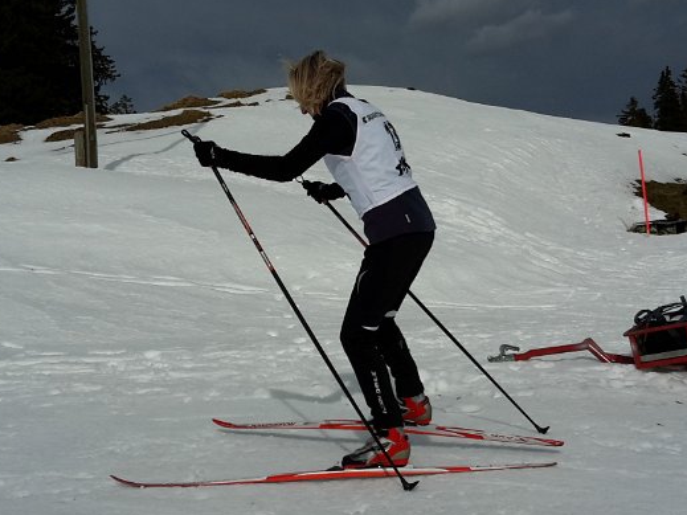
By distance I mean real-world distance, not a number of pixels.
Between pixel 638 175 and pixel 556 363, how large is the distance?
2208 cm

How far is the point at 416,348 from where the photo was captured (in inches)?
314

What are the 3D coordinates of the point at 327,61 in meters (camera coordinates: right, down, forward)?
(-0.09, -1.13, 4.19)

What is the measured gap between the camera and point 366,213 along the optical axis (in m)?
4.10

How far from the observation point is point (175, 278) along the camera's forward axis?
1168cm

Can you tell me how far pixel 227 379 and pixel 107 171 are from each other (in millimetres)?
12787

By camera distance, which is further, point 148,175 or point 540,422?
point 148,175

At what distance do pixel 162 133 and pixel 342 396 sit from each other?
21366 millimetres

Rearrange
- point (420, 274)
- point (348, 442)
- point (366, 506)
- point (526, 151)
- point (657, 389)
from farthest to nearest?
point (526, 151)
point (420, 274)
point (657, 389)
point (348, 442)
point (366, 506)

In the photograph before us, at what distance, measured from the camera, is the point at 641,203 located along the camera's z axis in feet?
78.9

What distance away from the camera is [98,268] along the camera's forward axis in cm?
1160

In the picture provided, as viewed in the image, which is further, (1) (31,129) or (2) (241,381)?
(1) (31,129)

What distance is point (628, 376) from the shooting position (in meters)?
6.48

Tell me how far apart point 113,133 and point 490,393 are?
23.9 m

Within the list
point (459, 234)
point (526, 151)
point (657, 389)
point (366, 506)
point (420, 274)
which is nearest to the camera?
point (366, 506)

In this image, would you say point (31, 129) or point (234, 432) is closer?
point (234, 432)

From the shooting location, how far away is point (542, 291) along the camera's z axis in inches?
521

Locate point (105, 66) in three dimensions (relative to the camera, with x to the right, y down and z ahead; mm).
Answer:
(-16133, -12916, 49720)

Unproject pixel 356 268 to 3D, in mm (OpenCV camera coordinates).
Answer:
(243, 193, 13185)

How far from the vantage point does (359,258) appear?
44.4 ft

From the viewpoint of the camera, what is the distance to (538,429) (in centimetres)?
476

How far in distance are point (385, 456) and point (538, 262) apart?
1309cm

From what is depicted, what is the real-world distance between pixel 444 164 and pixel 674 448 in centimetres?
2001
